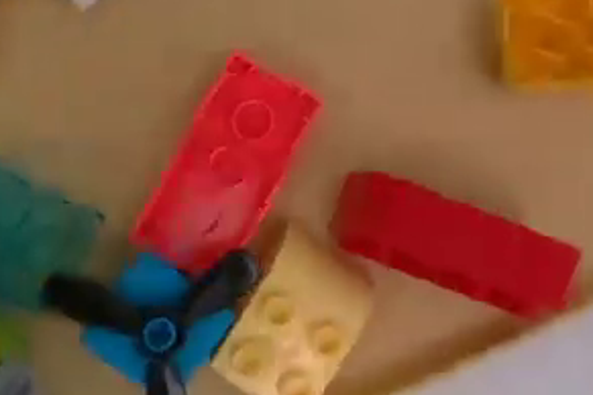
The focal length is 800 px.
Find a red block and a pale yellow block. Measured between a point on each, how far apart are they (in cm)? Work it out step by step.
Red block: at (390, 218), depth ~ 22.4 cm
Pale yellow block: at (282, 355), depth ~ 22.4 cm
Difference across the image ~ 4.9 cm
Depth difference = 22.4 - 22.4 = 0.0 cm
Distance = sqrt(difference across the image**2 + depth difference**2) = sqrt(4.9**2 + 0.0**2) = 4.9 cm
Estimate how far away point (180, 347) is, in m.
0.222
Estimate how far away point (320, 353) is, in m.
0.226
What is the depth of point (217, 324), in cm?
22.4
